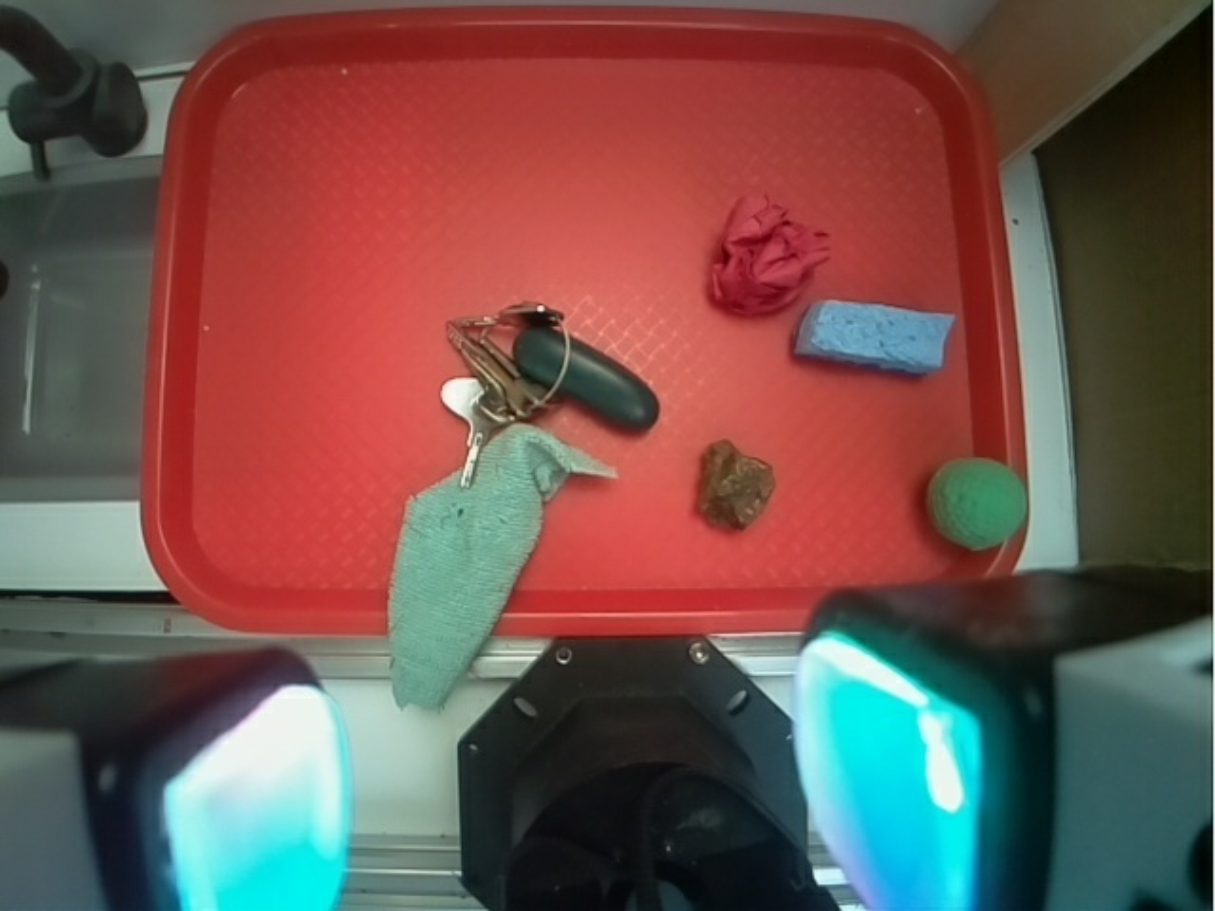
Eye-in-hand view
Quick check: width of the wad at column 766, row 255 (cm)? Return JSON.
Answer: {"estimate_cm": 4.7}
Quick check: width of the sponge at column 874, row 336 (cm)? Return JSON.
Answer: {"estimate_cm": 2.8}
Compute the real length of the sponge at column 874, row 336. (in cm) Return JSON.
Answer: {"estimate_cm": 6.8}
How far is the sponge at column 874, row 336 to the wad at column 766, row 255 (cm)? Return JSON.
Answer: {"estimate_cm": 6.1}
